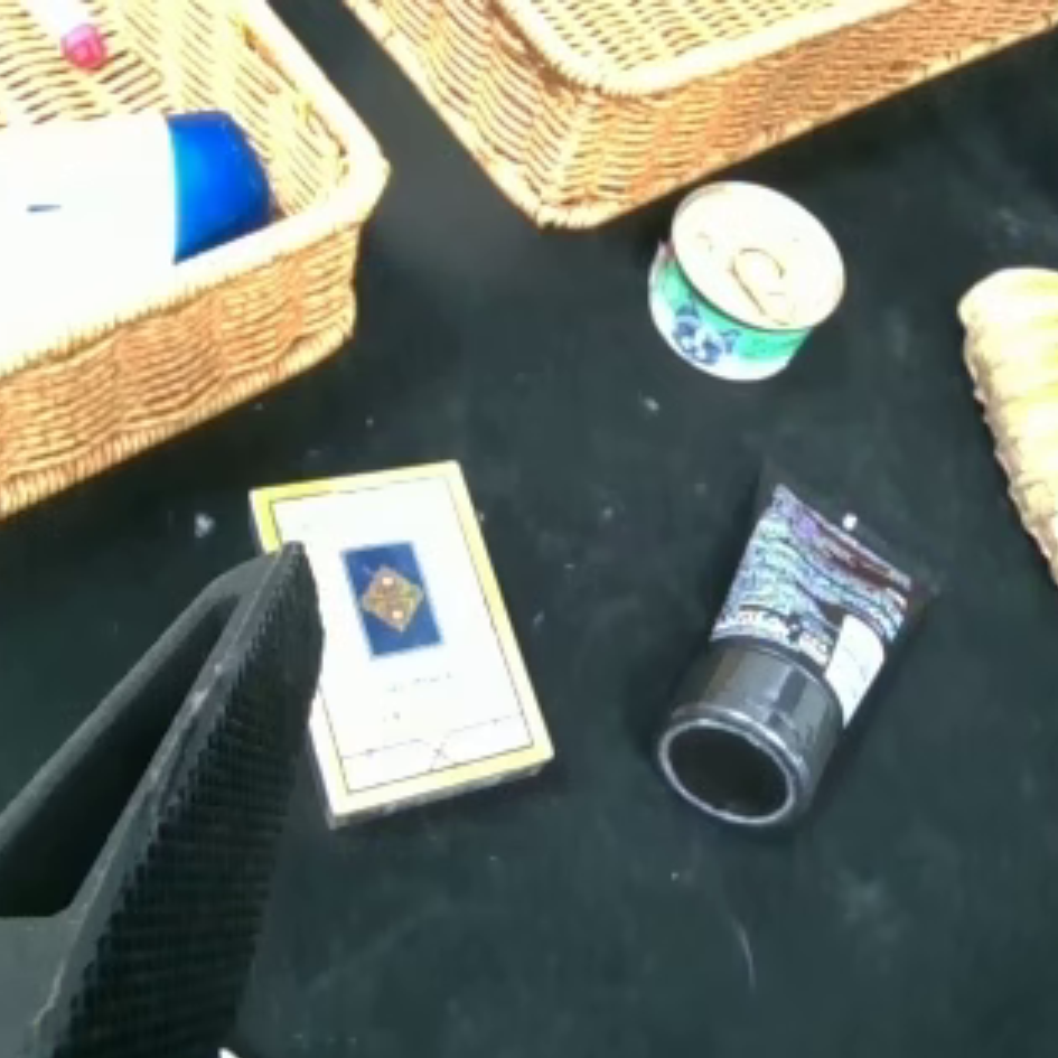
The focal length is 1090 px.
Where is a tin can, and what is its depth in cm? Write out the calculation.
Position in the image: (743, 267)
Opposite edges: (701, 368), (785, 200)
Size in pixels = sqrt((785 - 701)**2 + (368 - 200)**2) = 188 px
Real size ~ 6.7 cm
Distance from the camera = focal length * real size / size in pixels = 1090 * 6.7 / 188 = 38.8 cm
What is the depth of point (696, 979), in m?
0.30
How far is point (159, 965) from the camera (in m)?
0.08
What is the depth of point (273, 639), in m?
0.11
